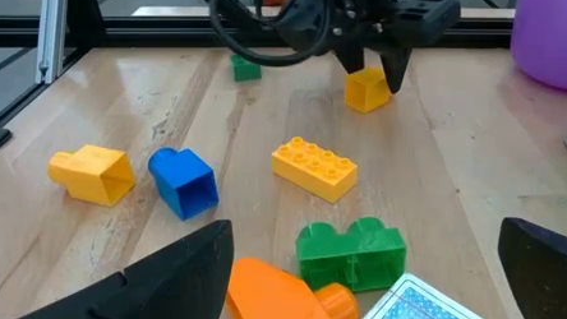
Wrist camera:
Prompt: I want the one farther from the camera, the point at (19, 231) or the point at (499, 31).
Response: point at (499, 31)

Prompt: I want the one farther from the camera, the point at (184, 165) or the point at (208, 130).
Response: point at (208, 130)

Prompt: I want the one farther from the camera, the point at (138, 54) or the point at (174, 283).
Response: point at (138, 54)

